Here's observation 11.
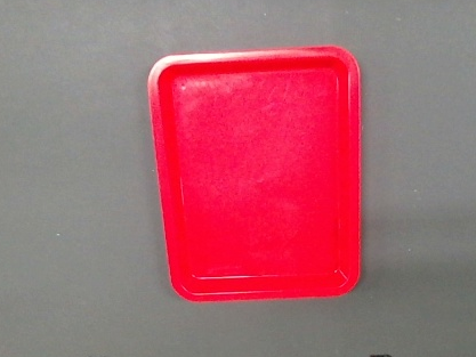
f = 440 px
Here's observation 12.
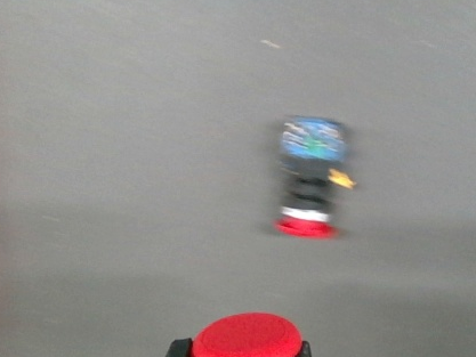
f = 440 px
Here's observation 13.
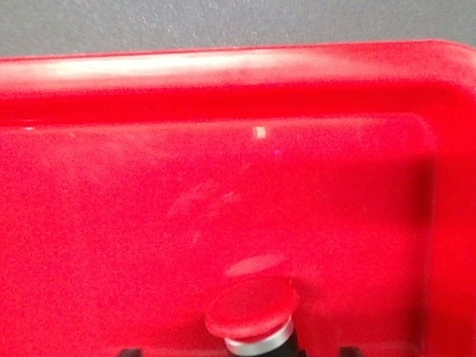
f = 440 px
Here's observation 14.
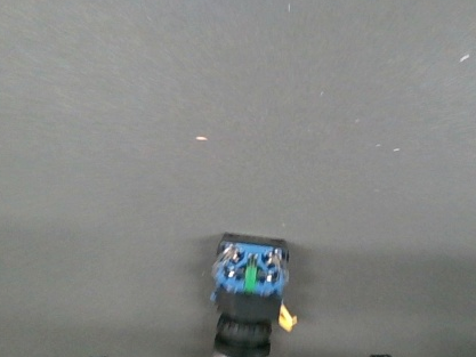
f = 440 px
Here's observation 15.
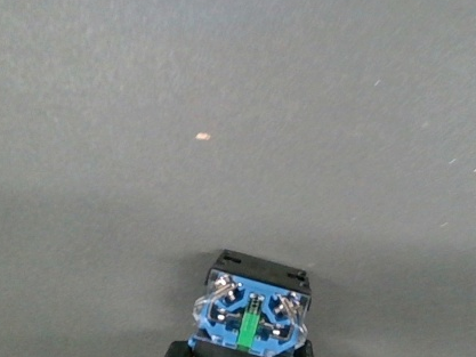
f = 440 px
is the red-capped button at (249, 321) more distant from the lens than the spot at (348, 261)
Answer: nope
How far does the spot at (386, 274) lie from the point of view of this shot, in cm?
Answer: 16.4 centimetres, roughly.
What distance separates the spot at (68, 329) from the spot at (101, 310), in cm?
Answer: That's roughly 1.6 centimetres.
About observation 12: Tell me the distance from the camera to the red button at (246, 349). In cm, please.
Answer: It's about 14.4 centimetres away.
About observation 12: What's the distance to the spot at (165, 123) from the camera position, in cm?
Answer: Close to 32.3 centimetres.
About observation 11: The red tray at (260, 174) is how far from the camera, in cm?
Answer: Roughly 60.8 centimetres from the viewpoint.
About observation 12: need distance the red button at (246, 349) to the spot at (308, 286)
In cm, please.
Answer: Around 19.0 centimetres.
